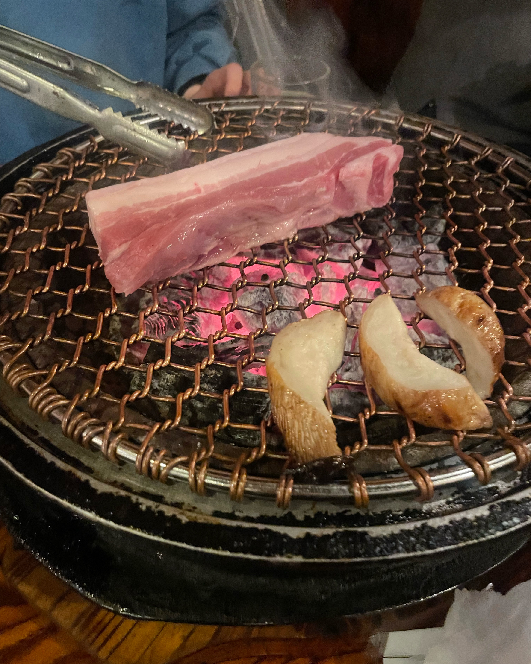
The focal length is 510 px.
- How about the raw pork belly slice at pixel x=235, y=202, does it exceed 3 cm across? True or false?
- true
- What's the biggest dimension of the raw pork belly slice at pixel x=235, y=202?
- 16.5 cm
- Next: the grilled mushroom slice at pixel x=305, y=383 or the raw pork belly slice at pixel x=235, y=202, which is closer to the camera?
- the grilled mushroom slice
